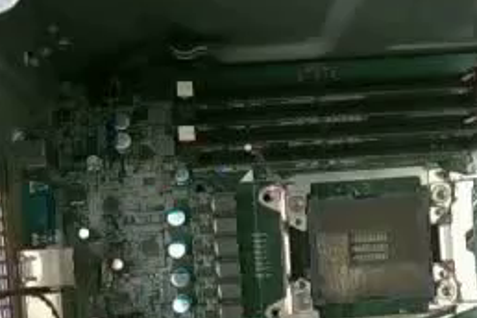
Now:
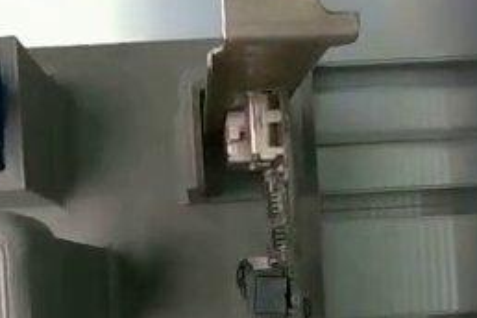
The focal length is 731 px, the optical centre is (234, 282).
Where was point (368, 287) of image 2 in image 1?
out of view
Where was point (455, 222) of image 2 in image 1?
out of view
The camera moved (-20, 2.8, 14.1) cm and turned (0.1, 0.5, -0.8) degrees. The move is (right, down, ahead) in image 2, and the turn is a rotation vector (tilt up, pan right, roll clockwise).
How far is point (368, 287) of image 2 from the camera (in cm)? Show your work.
Match in image 1: out of view, so can't triangulate
Depth by eye: about 22.7 cm
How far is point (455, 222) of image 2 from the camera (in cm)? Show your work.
Match in image 1: out of view, so can't triangulate
Depth by eye: about 22.6 cm
